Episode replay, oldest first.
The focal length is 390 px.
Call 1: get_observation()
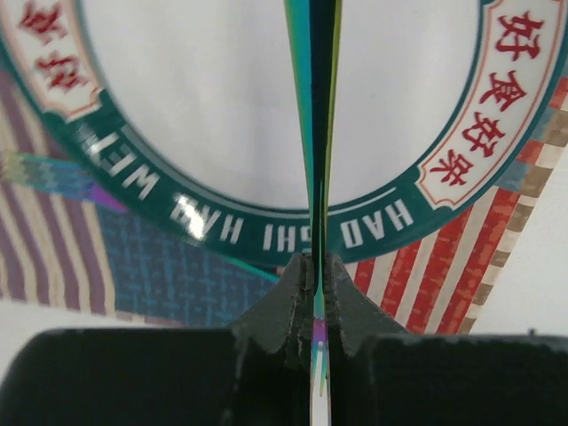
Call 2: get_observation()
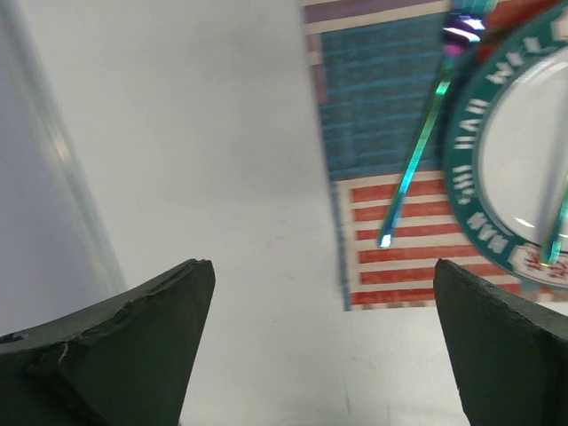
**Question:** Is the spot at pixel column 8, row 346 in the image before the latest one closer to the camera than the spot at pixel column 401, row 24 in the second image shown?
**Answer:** No.

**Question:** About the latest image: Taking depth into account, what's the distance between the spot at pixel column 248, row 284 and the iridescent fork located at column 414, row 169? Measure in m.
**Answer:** 0.184

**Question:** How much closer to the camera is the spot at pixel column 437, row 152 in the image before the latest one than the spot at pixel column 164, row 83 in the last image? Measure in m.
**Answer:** 0.153

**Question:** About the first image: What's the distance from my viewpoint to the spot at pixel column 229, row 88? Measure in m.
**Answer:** 0.165

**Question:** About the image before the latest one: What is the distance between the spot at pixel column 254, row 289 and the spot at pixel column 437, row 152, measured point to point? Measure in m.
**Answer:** 0.135

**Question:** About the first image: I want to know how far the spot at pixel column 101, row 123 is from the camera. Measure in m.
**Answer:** 0.176

